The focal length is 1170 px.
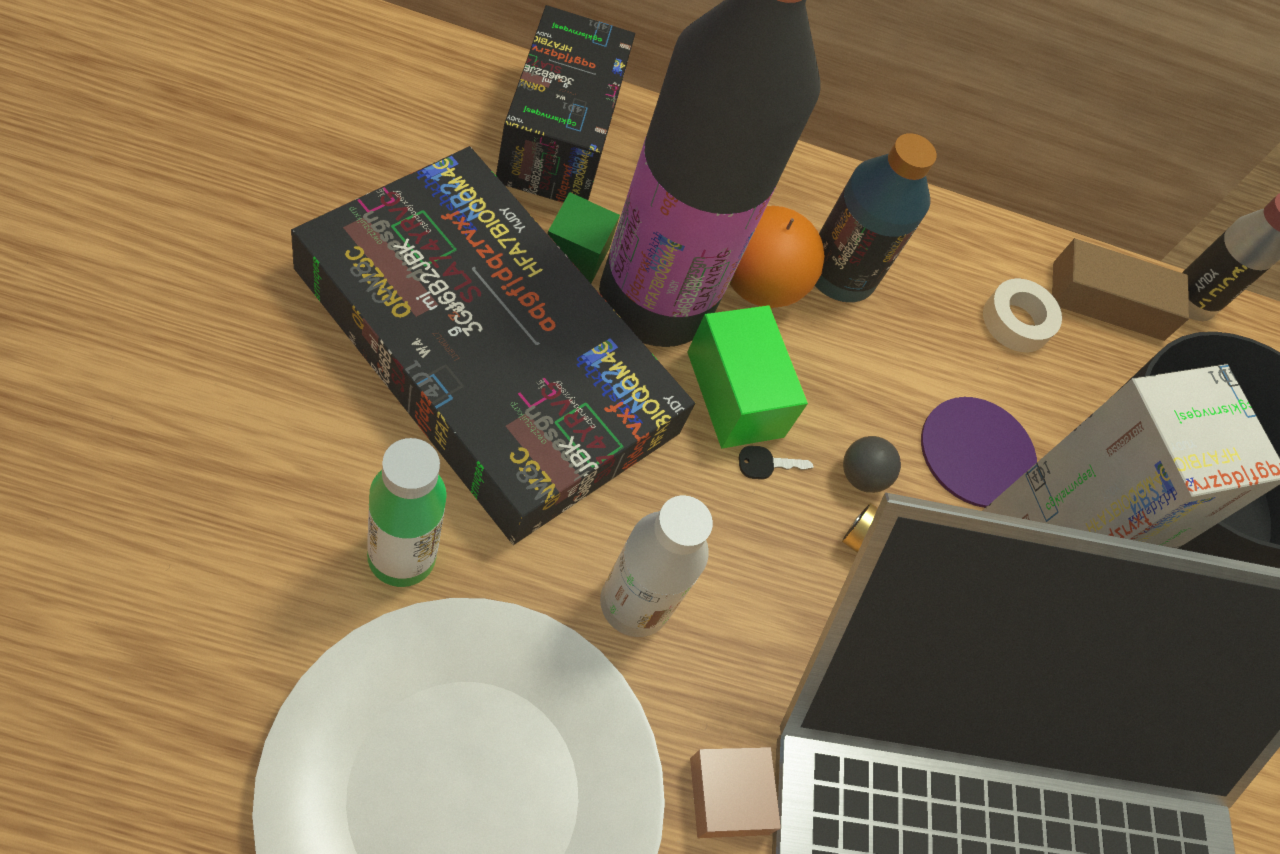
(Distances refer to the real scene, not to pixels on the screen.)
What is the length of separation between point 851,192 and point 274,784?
54.0 cm

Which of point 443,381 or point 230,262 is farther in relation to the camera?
point 230,262

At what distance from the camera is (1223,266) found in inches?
36.64

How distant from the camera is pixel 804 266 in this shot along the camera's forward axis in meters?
0.841

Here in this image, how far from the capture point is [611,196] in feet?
2.985

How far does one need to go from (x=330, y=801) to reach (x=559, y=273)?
36.9 cm

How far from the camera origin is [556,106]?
85.2 centimetres

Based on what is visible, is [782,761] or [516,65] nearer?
[782,761]

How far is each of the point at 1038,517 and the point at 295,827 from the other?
0.487 m

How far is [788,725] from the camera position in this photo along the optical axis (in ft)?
2.352

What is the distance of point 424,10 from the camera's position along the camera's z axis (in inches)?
49.26

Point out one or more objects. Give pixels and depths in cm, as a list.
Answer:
- ball (871, 464): 80.1 cm

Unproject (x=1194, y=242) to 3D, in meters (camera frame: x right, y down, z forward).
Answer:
(0.985, -0.328, 2.083)

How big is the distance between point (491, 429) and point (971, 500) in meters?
0.352

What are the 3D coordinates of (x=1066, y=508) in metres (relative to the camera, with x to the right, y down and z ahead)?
(0.265, 0.051, 0.728)

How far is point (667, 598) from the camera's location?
2.242 feet

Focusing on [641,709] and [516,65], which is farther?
[516,65]

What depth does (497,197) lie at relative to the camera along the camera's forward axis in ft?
2.714
